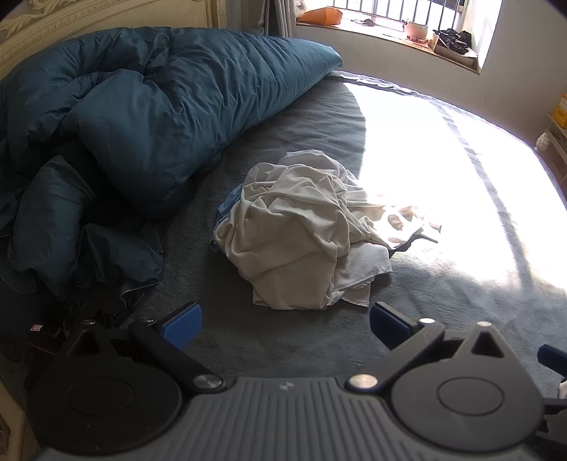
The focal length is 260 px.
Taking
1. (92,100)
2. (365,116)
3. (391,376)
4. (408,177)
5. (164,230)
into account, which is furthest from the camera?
(365,116)

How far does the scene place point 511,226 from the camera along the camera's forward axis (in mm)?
589

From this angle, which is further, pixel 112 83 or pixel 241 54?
pixel 241 54

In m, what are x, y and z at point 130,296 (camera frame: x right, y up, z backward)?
(-0.309, -0.108, -0.455)

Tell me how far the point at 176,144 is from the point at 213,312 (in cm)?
33.1

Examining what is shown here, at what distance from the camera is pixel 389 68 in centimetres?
144.8

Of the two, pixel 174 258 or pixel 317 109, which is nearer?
pixel 174 258

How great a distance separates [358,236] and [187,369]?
0.493 metres

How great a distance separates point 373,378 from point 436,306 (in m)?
0.506

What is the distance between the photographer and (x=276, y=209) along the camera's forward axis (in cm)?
47.1

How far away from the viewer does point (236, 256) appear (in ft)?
1.511

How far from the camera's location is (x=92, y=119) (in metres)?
0.352

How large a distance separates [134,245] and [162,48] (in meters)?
0.573

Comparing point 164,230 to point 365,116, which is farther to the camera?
point 365,116

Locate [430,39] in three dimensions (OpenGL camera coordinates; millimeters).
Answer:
(1094, 1541, -1333)

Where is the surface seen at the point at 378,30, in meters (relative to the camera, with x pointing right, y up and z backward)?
(0.709, 1.628, -1.454)

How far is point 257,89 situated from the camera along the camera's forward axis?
2.124 ft

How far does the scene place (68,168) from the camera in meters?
0.347

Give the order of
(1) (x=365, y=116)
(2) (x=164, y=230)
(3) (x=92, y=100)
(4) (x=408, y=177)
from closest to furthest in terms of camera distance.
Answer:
(3) (x=92, y=100) → (2) (x=164, y=230) → (4) (x=408, y=177) → (1) (x=365, y=116)

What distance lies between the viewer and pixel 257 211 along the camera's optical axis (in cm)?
47.0

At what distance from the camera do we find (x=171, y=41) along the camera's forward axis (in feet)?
1.867

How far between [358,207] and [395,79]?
5.016 ft

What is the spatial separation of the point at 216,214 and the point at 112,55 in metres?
0.546
